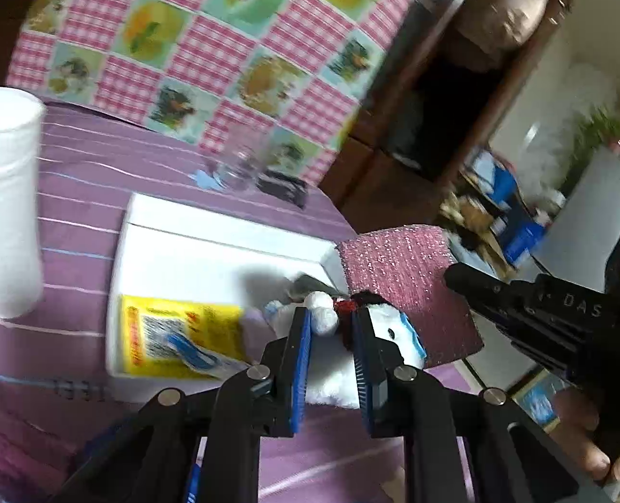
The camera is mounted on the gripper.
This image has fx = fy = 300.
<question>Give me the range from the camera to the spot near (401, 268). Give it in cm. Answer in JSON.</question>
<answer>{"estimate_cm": 19.3}</answer>
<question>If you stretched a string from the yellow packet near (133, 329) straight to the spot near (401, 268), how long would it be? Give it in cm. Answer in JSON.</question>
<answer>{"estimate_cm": 18.5}</answer>
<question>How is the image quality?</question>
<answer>The image is somewhat soft, with the gripper and table fairly clear and the background blurry.</answer>
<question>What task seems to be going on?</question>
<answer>The gripper seems to be moving a white plush toy into or out of a white open box.</answer>
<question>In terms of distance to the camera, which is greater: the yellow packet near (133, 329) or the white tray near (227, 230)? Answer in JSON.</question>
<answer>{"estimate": "white tray"}</answer>
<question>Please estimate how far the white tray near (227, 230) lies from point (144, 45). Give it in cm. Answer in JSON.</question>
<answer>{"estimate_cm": 37.5}</answer>
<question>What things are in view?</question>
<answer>Gripper, white plush toy, sparkly pink item, white box, yellow packet, white cylinder, clear glass, purple tablecloth, patterned cloth, cluttered shelves, part of a hand</answer>
